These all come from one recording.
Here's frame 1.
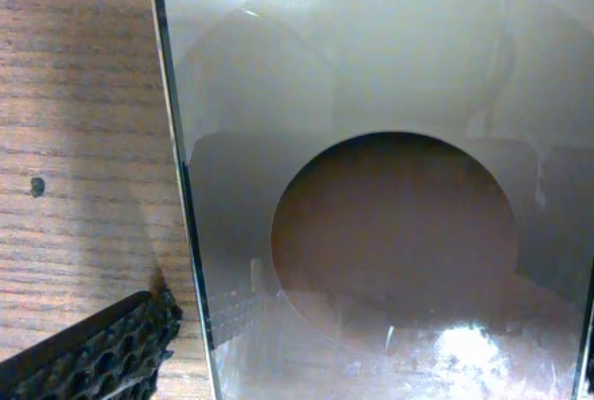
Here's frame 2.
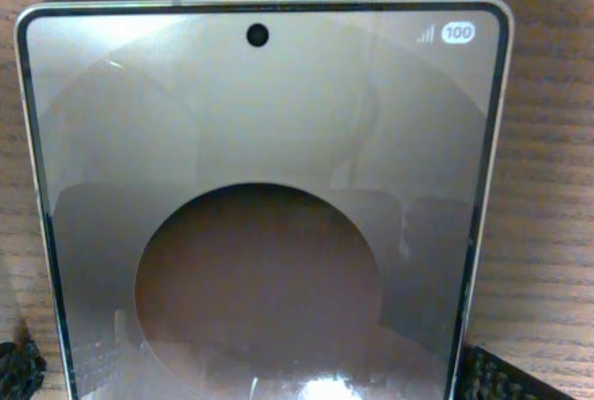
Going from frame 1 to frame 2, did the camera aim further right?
yes
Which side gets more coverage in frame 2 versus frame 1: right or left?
right
